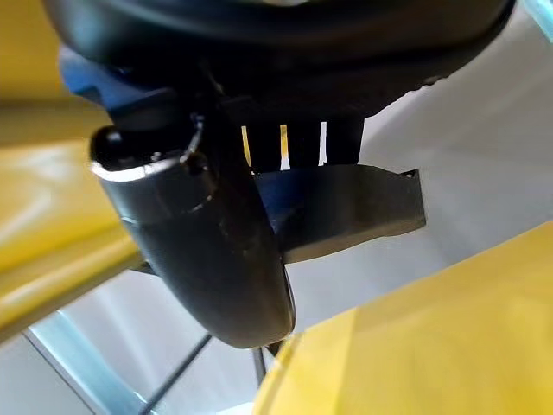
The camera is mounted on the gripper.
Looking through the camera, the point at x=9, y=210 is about 5.6 in away.
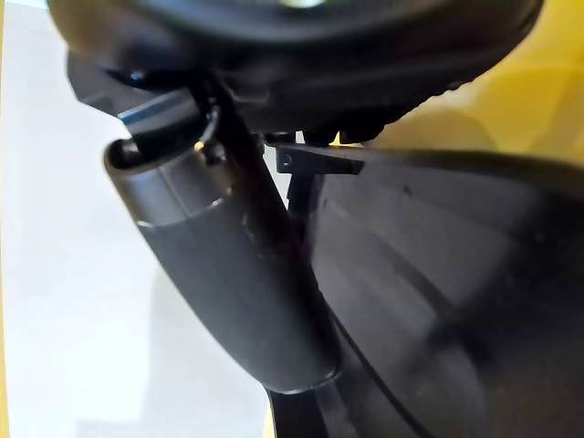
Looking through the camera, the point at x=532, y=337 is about 3.1 in away.
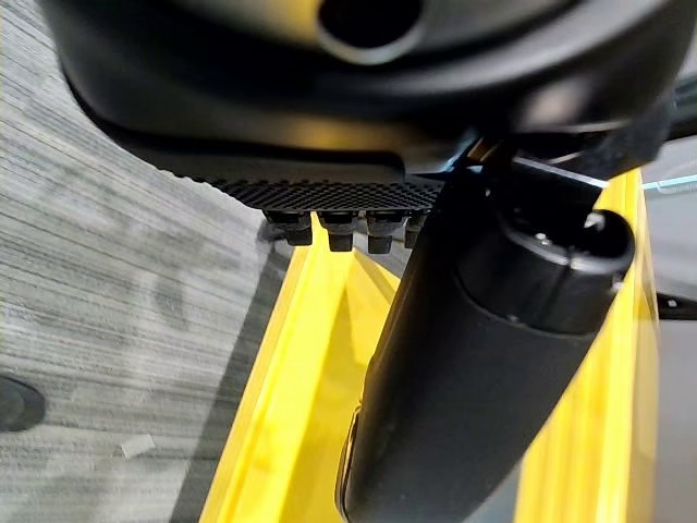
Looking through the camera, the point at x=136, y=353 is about 20.3 in away.
